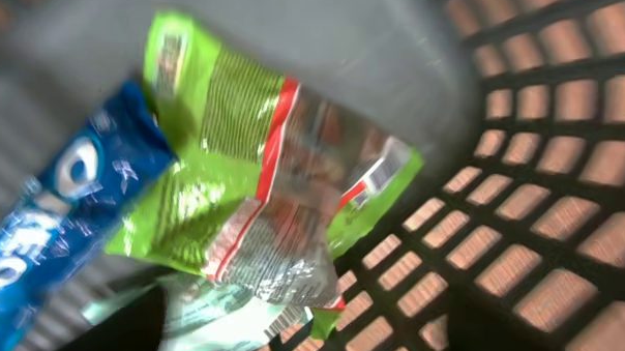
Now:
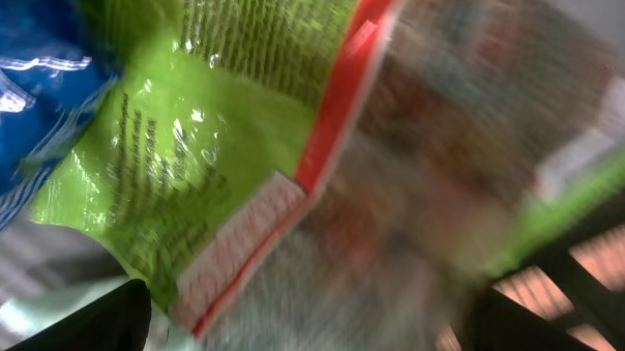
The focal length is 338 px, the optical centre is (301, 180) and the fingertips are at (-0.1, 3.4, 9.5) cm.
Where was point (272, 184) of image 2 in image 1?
[245, 202]
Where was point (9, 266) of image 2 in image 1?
[82, 288]
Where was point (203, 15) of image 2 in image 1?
[209, 132]
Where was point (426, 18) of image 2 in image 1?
[298, 124]
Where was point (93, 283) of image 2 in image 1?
[133, 289]
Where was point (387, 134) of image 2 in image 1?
[292, 169]
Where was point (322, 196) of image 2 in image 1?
[269, 201]
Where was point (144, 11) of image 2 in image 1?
[175, 129]
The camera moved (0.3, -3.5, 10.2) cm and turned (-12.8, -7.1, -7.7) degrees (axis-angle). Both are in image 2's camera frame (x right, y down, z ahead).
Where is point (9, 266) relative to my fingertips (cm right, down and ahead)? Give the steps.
Same point in image 1: (82, 288)
Lens distortion: small
Without the rotation = (82, 288) rotated by (12.8, 7.1, 7.7) degrees = (137, 181)
Parallax in x = 137 - 9 = 128 px
Pixels from centre = 137 - 301 = -164 px
Depth = (focal length * move right - pixels from centre * move ahead) / parallax = (338 * 0.3 - (-164) * 10.2) / 128 = (101.4 - (-1672.8)) / 128 = 1774.2 / 128 = 13.9 cm
Right of the camera ~ -12.2 cm
Down from the camera ~ 3.6 cm
From the fingertips = (right, down, depth) - fingertips = (-12.2, 3.6, 13.9) - (-0.1, 3.4, 9.5) = (-12.1, 0.2, 4.4) cm
Is that point where the fingertips would close? no
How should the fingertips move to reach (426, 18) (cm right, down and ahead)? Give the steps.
Same point in image 1: (298, 124)
Lens distortion: too large to triangulate
Estimated depth ~ 9.9 cm
Right of the camera = (x - centre x) * depth / focal length = (426 - 301) * 9.9 / 338 = 3.7 cm
Down from the camera = (y - centre y) * depth / focal length = (18 - 180) * 9.9 / 338 = -4.7 cm
From the fingertips = (right, down, depth) - fingertips = (3.7, -4.7, 9.9) - (-0.1, 3.4, 9.5) = (3.8, -8.1, 0.4) cm
Is that point where the fingertips would close? no
